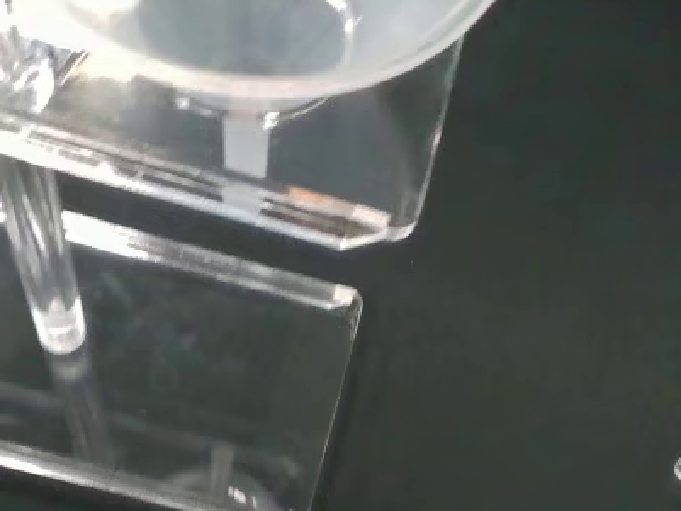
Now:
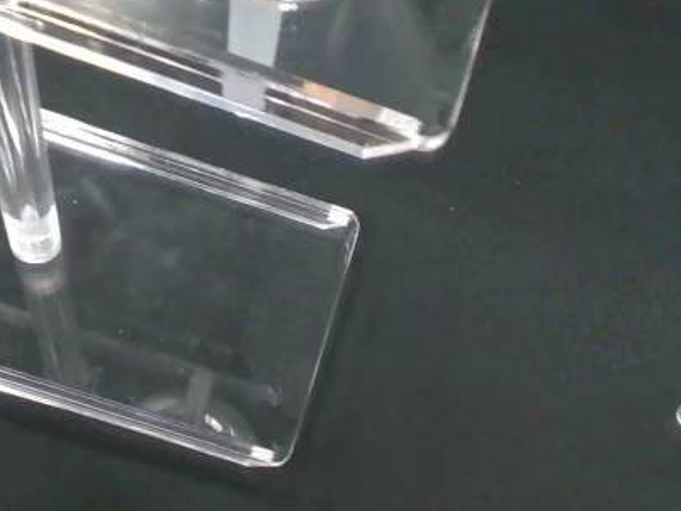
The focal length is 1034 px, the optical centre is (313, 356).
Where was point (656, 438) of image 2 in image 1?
[657, 491]
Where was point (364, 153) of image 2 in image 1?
[341, 245]
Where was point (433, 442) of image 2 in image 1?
[442, 503]
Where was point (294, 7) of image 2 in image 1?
[277, 124]
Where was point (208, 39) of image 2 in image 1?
[203, 156]
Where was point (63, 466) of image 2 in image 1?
out of view
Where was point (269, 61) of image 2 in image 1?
[260, 171]
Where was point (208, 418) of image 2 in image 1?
[229, 489]
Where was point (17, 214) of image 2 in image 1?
[44, 309]
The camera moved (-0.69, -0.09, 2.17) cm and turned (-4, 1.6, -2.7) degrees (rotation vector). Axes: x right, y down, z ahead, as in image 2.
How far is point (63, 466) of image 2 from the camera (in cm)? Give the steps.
Same point in image 1: out of view, so can't triangulate
Estimated depth ~ 31.6 cm
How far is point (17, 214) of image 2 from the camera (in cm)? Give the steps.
Same point in image 1: (44, 309)
Lens distortion: small
Corrected for the turn = (44, 309) rotated by (4, -1.6, 2.7) degrees = (15, 222)
Shift in y = 222 - 214 = 8 px, too small to triangulate
Estimated depth ~ 30.6 cm
